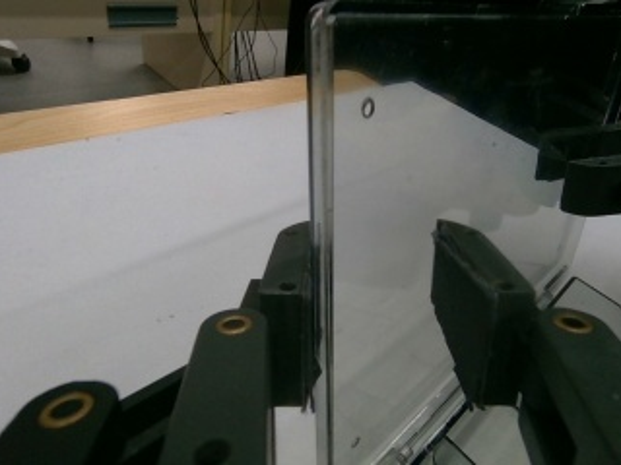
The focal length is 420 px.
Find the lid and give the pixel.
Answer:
[425,165]

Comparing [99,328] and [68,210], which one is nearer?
[99,328]

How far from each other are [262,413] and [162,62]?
194.6 centimetres

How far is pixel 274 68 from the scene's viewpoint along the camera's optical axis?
5.348ft

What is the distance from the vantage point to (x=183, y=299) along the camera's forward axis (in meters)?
0.217

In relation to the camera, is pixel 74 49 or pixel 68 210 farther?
pixel 74 49

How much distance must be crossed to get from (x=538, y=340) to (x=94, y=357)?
0.594ft

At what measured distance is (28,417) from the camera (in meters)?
0.055

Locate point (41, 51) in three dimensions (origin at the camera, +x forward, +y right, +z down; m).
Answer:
(1.783, -1.105, -0.748)

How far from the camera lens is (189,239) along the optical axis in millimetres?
251

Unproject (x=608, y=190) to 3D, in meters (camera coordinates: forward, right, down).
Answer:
(0.160, 0.118, -0.017)

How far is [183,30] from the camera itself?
1.356 metres

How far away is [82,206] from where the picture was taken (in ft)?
0.842

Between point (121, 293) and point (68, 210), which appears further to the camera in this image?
point (68, 210)

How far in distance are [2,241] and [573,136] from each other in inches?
11.22

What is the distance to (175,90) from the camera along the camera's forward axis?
1729mm

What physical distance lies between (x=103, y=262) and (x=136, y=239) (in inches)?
0.92

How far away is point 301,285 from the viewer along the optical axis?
0.253ft
